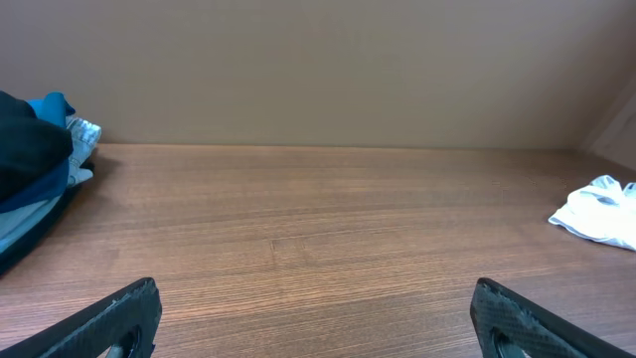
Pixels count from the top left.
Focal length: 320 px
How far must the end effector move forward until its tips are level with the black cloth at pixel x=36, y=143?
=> 23.6 cm.
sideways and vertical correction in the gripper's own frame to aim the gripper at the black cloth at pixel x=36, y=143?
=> 28.8 cm left, then 3.8 cm down.
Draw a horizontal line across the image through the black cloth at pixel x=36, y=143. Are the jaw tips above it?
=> No.
